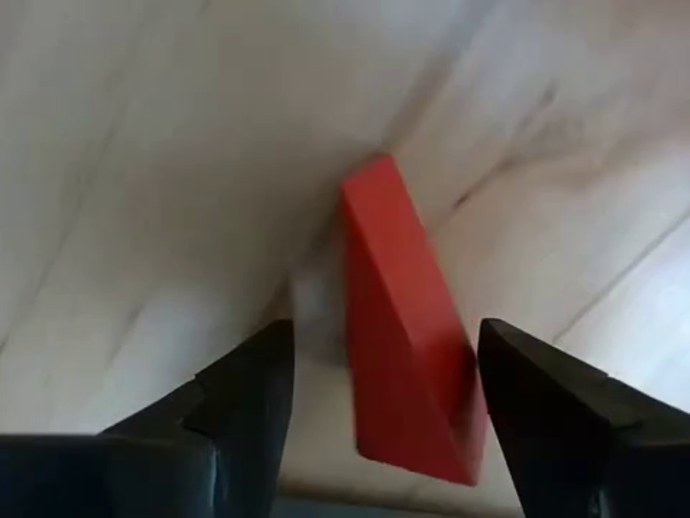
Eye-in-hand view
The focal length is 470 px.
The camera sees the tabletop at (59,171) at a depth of 9.5 centimetres.
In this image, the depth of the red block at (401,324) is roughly 9.7 centimetres.
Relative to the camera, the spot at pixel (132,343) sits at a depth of 11.1 centimetres.
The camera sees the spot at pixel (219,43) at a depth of 9.1 centimetres.
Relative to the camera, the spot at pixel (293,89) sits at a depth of 9.6 centimetres.
